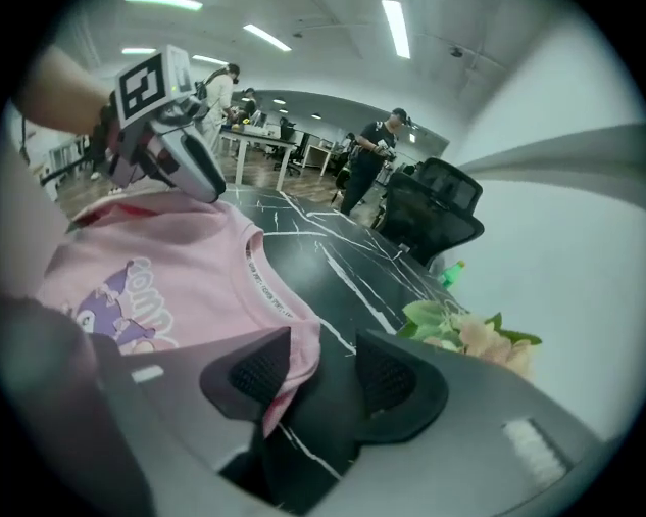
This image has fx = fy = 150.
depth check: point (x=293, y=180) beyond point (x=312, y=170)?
Nope
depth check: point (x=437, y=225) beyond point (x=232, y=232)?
Yep
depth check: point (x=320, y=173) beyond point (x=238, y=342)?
Yep
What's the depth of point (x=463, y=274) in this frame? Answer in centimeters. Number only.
83.5
